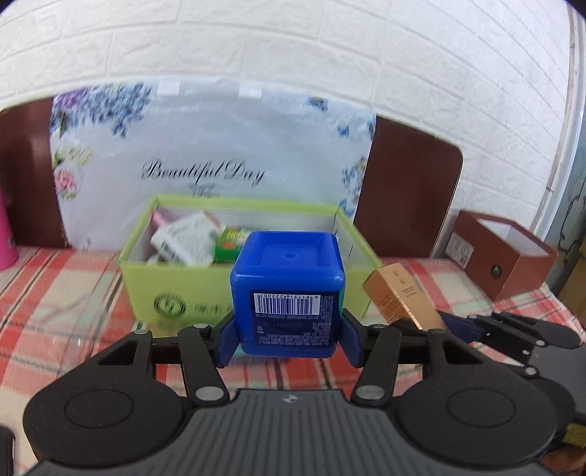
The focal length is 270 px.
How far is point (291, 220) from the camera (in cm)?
40.0
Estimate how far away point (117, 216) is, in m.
0.34
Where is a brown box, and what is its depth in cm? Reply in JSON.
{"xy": [501, 256], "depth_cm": 38.1}
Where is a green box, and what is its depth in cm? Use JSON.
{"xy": [169, 296], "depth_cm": 25.0}
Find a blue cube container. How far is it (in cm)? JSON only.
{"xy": [288, 278], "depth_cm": 11.2}
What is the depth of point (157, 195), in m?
0.34
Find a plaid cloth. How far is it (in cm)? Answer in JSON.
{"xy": [64, 301], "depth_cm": 25.4}
